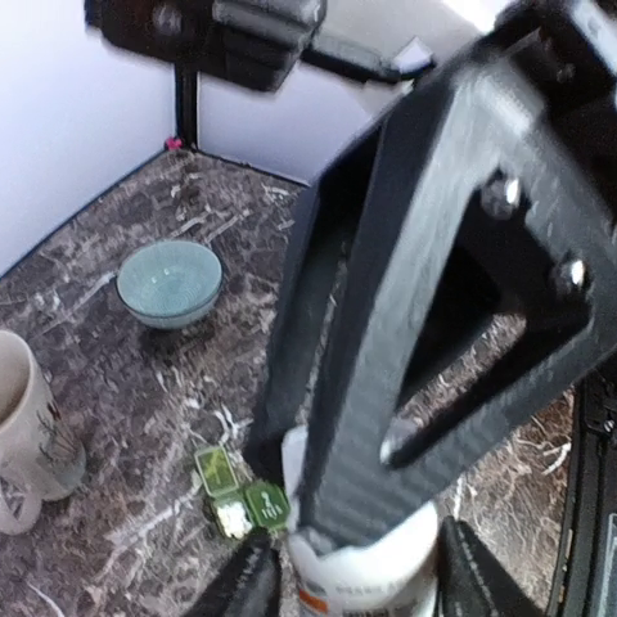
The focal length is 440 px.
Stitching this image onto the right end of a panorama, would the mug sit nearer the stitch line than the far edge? yes
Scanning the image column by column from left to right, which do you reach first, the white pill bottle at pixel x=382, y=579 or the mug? the mug
